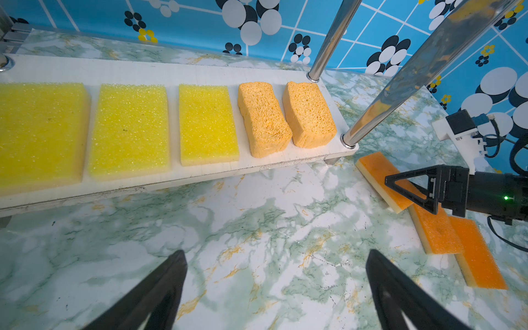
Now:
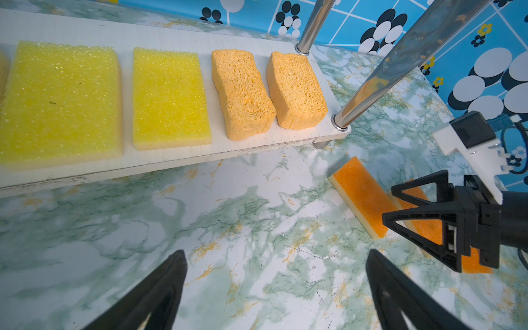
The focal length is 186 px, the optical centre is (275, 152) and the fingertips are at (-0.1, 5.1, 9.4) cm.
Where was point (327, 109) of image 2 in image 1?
[336, 130]
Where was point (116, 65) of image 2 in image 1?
[166, 98]
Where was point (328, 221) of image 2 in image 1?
[339, 232]
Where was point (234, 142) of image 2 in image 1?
[257, 159]
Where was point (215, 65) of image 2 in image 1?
[241, 95]
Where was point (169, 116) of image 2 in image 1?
[207, 138]
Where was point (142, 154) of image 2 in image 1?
[185, 169]
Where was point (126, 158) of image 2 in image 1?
[174, 172]
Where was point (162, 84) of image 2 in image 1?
[201, 113]
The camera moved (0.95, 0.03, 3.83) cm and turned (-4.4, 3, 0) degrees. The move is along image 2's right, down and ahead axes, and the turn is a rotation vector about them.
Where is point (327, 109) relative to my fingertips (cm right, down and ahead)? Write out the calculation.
Match in image 1: (336, 130)
Lens distortion: small
With the camera's turn undone = (336, 130) rotated by (4.4, -3, 0) degrees = (326, 116)
Parallax in y = 116 - 109 = 7 px, too small to triangulate
Estimated depth ≈ 25.1 cm
Right of the camera ≈ 6.9 cm
Down from the camera ≈ -5.4 cm
Offset = (right, down, depth) - fingertips = (6.9, -5.4, 25.1) - (-0.1, 5.1, 9.4) = (7.0, -10.5, 15.7) cm
Between the fingers? no
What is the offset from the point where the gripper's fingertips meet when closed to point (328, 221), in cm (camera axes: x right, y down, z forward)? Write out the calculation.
Match in image 1: (339, 232)
Lens distortion: small
With the camera's turn undone = (339, 232) rotated by (4.4, -3, 0) degrees = (327, 214)
Parallax in y = 214 - 221 = -7 px, too small to triangulate
Estimated depth ≈ 28.8 cm
Right of the camera ≈ 8.2 cm
Down from the camera ≈ 10.1 cm
Offset = (right, down, depth) - fingertips = (8.2, 10.1, 28.8) - (-0.1, 5.1, 9.4) = (8.3, 5.0, 19.4) cm
Between the fingers? no
